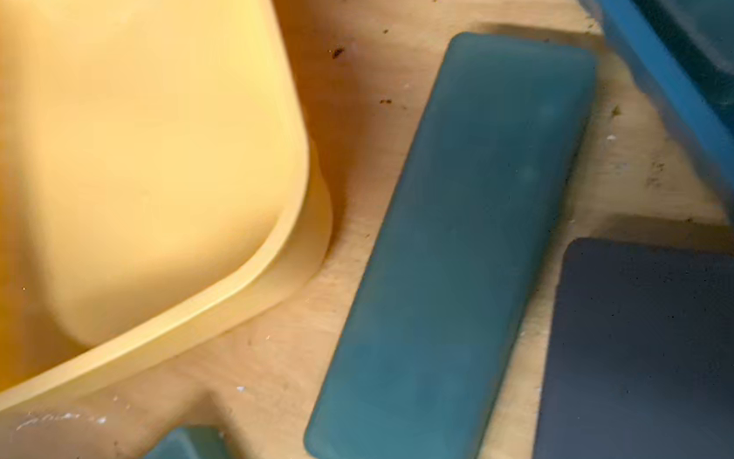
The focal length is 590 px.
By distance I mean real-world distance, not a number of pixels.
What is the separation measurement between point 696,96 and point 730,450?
0.355 ft

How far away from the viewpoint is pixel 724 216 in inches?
9.85

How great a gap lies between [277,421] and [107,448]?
105mm

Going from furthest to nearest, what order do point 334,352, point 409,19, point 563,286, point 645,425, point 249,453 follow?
point 409,19
point 249,453
point 334,352
point 563,286
point 645,425

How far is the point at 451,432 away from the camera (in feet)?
0.768

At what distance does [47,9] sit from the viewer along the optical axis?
42.8 centimetres

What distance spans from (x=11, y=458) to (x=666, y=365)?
0.345 meters

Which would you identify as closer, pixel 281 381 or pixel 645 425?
pixel 645 425

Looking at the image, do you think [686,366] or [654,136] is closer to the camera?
[686,366]

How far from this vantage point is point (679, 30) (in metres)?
0.248

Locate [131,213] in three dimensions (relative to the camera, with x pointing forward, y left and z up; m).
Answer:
(0.343, 0.143, 0.009)

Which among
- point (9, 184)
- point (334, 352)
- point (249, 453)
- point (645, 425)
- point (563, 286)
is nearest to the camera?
point (645, 425)

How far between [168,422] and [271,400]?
0.205ft

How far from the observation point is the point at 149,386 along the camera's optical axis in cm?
31.0

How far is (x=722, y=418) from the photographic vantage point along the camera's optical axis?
20.7 centimetres

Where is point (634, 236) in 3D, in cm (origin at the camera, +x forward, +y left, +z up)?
(26.0, -11.2, -0.4)

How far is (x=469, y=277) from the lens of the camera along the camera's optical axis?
250 mm

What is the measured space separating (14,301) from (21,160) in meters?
0.097

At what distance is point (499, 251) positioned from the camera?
250 millimetres

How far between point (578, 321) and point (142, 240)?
23.7 centimetres

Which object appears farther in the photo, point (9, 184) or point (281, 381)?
point (9, 184)

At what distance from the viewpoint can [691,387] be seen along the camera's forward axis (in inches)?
8.36

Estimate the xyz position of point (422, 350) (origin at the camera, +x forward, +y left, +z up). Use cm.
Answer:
(24.7, -2.3, -4.8)
